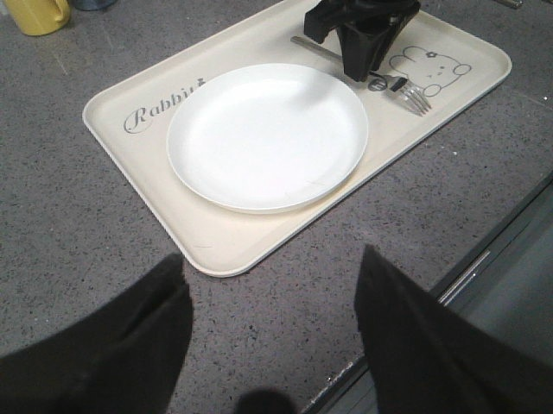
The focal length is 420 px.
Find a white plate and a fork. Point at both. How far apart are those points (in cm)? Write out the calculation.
White plate: pixel (270, 135), depth ≈ 40.0 cm
Fork: pixel (411, 94), depth ≈ 41.4 cm
Offset in the image plane ≈ 14.4 cm
Depth offset = 41.4 − 40.0 = 1.4 cm
Total distance = √(offset in the image plane² + depth offset²) = √(14.4² + 1.4²) = 14.5 cm
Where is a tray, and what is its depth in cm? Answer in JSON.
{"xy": [452, 64], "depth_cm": 44.3}
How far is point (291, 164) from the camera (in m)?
0.377
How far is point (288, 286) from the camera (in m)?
0.313
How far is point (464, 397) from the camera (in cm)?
6.7
